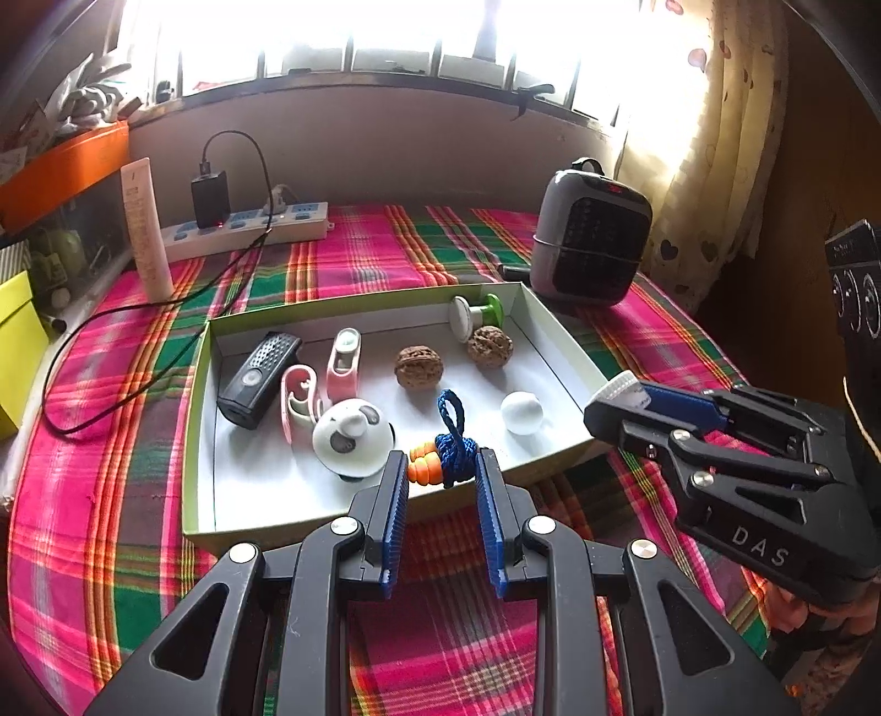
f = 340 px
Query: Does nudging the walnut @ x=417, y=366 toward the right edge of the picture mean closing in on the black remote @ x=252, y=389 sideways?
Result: no
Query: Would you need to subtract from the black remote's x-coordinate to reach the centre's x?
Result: no
